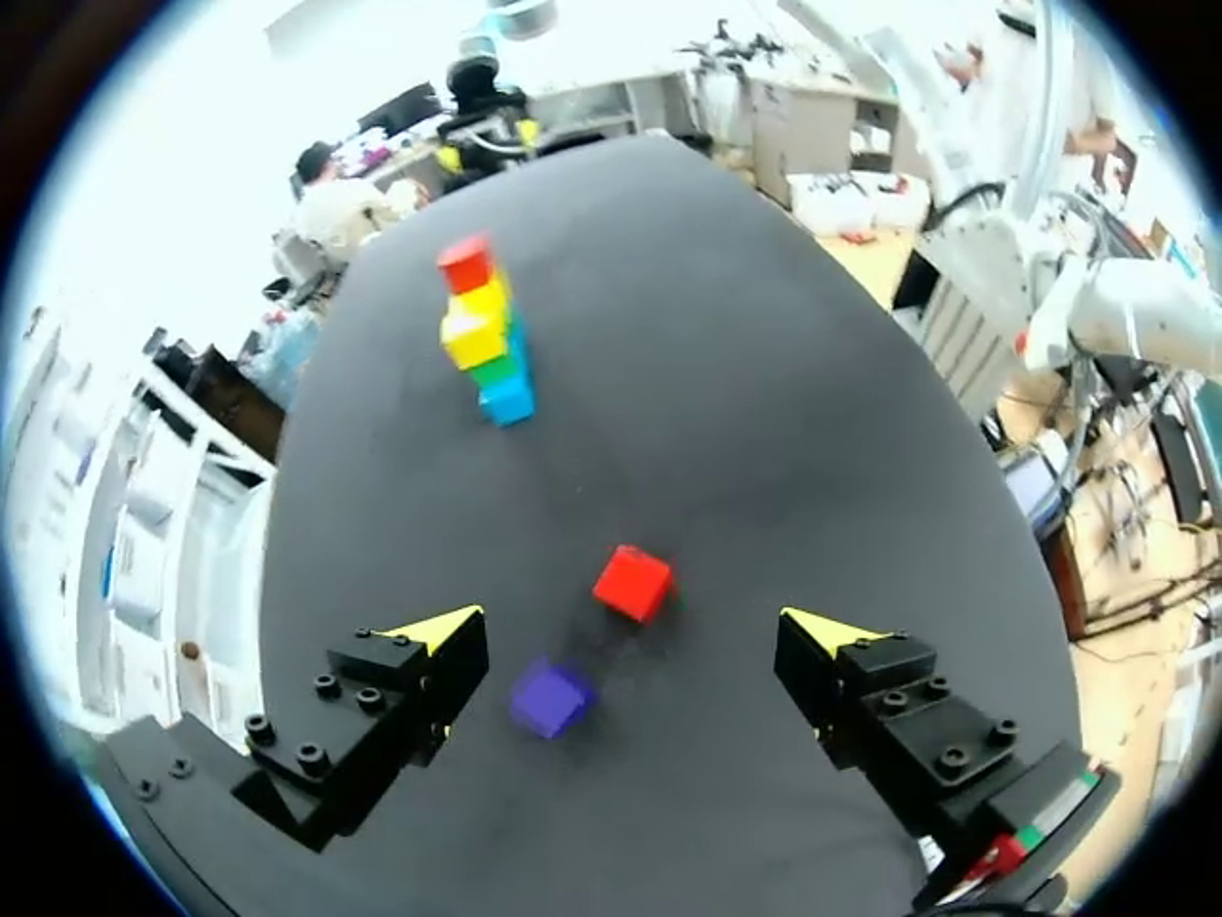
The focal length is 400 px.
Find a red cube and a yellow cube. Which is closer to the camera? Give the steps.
Red cube: at (634, 583), depth ≈ 20.5 cm
Yellow cube: at (472, 339), depth ≈ 24.1 cm
Depths: 20.5 < 24.1
Closer to the camera: red cube
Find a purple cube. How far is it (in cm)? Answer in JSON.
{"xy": [548, 696], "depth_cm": 18.1}
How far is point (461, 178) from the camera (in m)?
1.702
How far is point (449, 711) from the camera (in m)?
0.076
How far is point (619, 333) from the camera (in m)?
0.334
